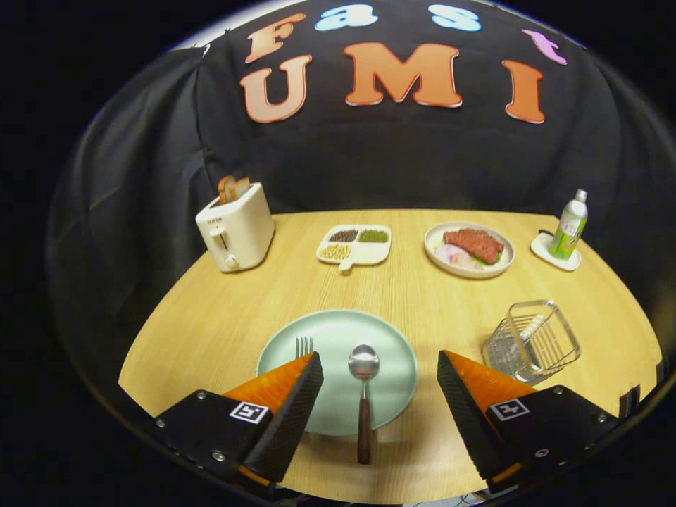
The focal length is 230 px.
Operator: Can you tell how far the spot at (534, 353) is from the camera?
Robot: The depth is 19.9 centimetres.
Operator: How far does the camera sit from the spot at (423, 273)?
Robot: Roughly 40.2 centimetres.
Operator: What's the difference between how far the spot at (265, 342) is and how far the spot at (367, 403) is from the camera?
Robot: Close to 11.4 centimetres.
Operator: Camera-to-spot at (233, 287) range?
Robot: 45.3 centimetres, roughly.
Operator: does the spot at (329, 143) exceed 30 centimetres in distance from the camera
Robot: yes
